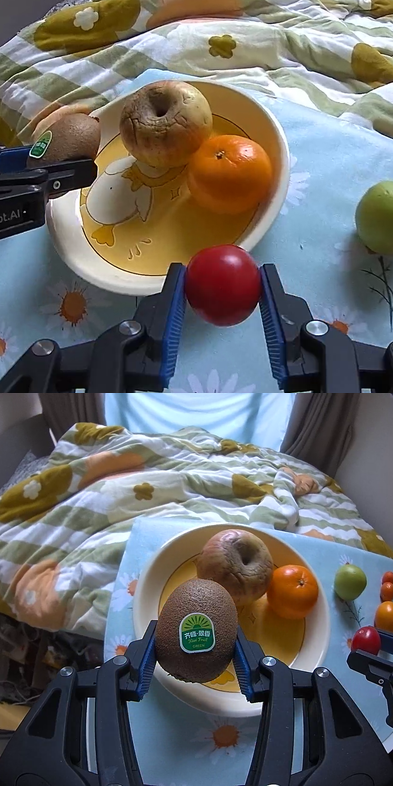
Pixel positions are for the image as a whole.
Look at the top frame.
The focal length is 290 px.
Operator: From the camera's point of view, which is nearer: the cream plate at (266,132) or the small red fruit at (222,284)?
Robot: the small red fruit
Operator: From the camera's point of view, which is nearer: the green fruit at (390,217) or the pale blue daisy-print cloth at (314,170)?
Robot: the green fruit
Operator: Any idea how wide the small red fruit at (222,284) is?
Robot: about 3.1 centimeters
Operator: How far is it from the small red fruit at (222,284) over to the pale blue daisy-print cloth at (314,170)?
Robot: about 16.1 centimeters
